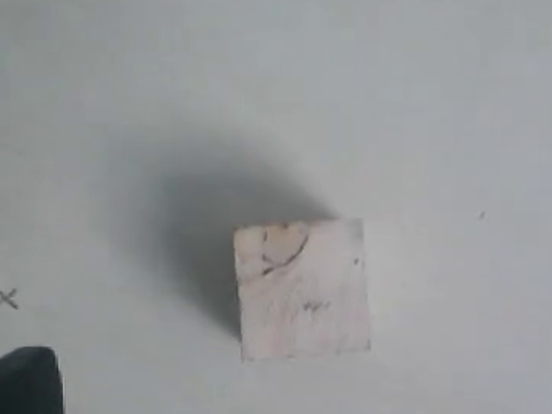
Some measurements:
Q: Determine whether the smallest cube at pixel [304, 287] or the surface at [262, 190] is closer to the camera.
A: The smallest cube at pixel [304, 287]
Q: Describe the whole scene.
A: A whitish block with a few dark marks sits on a plain pale surface and casts a soft shadow up and to the left. A small dark X-shaped mark is at the left edge, and part of a dark object, probably the gripper, shows in the lower left corner.
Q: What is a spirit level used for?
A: A spirit level is used to check whether a surface is perfectly horizontal or vertical.
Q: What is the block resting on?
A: The block is resting on a plain, light-coloured surface.
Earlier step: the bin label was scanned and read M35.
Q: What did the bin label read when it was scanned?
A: The bin label read M35.
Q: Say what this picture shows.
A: It shows a pale block with dark marks on it, seen from above on a light grey surface.
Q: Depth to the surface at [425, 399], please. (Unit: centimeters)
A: Approx. 26.3 cm
